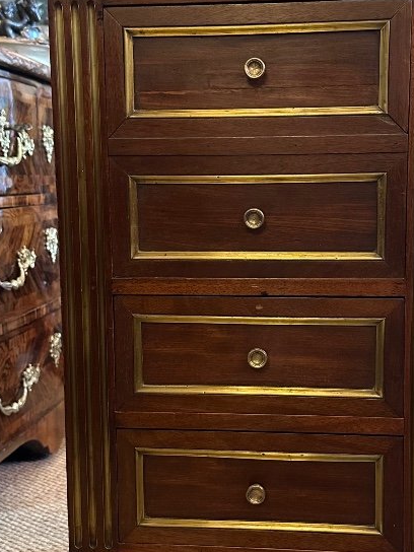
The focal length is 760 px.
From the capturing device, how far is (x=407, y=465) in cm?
105

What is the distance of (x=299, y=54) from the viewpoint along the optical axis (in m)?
1.01

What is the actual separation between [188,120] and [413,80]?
0.30 meters

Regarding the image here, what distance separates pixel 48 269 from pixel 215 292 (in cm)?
124

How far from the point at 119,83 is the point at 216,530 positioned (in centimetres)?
64

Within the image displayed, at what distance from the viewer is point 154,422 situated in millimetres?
1101

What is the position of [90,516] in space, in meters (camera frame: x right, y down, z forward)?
(-0.17, 0.35, 1.12)

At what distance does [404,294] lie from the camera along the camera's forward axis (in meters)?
1.02

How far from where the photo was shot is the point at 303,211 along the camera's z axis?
3.40 feet

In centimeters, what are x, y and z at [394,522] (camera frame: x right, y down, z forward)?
(26, 34, 105)

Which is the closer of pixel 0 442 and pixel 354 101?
pixel 354 101

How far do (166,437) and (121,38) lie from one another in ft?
1.84

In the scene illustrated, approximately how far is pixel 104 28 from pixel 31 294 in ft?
3.85

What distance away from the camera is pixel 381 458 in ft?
3.46

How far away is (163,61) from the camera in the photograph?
1.04 metres

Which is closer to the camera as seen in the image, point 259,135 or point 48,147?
point 259,135

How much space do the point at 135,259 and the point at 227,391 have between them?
0.23 meters

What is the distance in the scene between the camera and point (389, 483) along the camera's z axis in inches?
41.5

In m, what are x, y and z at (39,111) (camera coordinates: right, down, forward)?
(-0.46, -0.45, 2.12)

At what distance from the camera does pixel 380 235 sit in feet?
3.35

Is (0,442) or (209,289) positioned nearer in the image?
(209,289)
